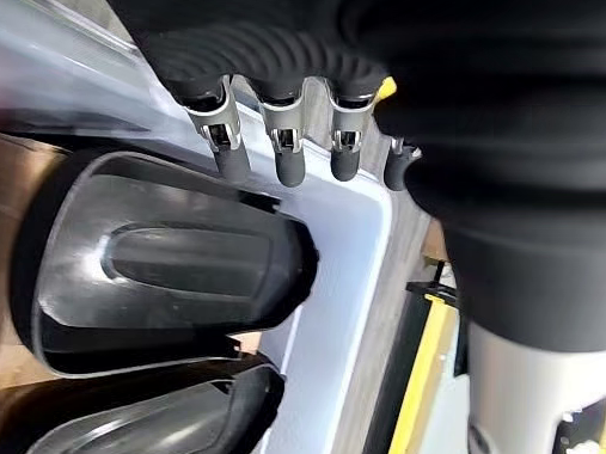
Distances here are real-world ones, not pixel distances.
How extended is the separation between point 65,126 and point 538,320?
0.29 metres

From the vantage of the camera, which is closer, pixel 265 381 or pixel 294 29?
pixel 294 29

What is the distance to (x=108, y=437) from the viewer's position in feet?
0.84

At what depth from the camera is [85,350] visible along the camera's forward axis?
22.5 cm

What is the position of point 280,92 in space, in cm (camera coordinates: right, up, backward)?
(-0.8, 4.5, -13.3)

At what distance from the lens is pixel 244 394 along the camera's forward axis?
36.9 centimetres

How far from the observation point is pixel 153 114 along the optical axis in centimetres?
20.3

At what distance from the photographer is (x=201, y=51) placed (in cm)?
9.1

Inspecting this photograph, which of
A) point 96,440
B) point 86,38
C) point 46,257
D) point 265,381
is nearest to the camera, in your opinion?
point 86,38

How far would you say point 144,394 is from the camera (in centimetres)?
25.2

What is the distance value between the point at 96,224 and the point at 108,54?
0.11 m

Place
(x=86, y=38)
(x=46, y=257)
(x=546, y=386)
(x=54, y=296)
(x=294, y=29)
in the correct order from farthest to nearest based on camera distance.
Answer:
(x=54, y=296) > (x=46, y=257) > (x=86, y=38) > (x=294, y=29) > (x=546, y=386)

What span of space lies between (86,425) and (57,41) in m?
0.23

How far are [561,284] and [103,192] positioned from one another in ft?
0.77

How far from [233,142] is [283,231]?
22.8 cm

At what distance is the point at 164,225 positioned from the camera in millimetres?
269

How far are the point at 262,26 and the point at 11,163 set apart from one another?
0.21m

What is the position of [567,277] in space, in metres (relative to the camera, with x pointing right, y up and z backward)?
(0.035, -0.007, -0.049)

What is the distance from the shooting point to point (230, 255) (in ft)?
1.08

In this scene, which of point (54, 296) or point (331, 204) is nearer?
point (54, 296)

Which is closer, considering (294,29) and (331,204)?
(294,29)

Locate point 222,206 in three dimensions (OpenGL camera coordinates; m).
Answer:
(-0.065, 0.017, -0.310)

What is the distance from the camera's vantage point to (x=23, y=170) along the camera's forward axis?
8.26 inches
